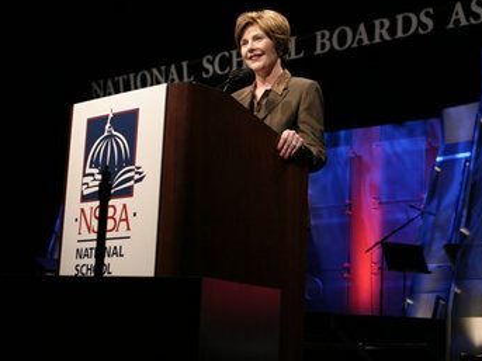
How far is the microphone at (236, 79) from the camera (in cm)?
238.1
